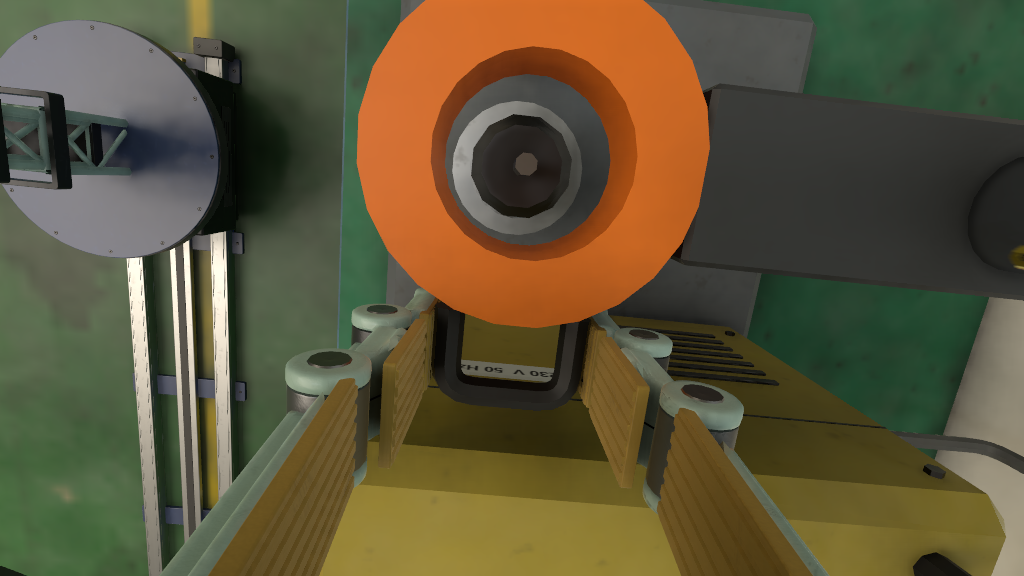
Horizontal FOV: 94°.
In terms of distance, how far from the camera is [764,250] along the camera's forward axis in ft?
0.539

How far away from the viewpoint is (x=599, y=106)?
0.182 metres

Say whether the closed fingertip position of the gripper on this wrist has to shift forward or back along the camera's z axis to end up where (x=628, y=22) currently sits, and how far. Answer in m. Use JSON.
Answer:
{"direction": "back", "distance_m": 0.051}

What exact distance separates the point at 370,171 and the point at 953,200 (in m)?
0.197

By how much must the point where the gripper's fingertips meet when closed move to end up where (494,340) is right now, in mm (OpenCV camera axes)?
(-11, 13, 142)

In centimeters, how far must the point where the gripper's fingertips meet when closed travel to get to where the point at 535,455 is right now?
4.8

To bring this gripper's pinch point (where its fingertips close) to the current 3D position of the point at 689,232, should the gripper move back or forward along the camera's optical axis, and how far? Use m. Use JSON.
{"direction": "back", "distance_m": 0.035}

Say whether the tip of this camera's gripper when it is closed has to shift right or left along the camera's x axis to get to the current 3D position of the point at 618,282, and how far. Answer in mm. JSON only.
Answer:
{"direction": "right", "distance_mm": 38}

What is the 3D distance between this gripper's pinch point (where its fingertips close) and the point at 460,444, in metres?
0.048

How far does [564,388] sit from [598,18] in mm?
131

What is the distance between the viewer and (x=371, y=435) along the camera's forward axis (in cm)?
14.4

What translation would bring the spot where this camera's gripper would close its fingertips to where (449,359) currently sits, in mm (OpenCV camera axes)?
(-23, 3, -12)

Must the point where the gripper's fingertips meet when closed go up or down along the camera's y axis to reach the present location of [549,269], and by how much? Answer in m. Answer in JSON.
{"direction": "up", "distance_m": 0.031}

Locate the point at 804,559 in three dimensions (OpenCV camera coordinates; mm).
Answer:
(44, 41, 72)

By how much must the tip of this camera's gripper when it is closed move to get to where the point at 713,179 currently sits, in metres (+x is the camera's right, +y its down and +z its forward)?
(0.068, -0.061, -0.040)

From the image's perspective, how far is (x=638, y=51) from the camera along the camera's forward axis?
14.9 centimetres

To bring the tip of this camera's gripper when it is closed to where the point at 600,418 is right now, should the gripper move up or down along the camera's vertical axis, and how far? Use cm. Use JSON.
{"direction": "down", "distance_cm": 2.0}

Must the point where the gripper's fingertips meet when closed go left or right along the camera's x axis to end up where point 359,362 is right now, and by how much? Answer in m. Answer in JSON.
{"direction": "left", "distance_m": 0.039}

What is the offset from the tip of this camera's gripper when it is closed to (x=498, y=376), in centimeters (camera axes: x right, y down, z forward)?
(-0.7, 2.7, 7.9)

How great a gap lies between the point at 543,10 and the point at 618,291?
0.305 feet
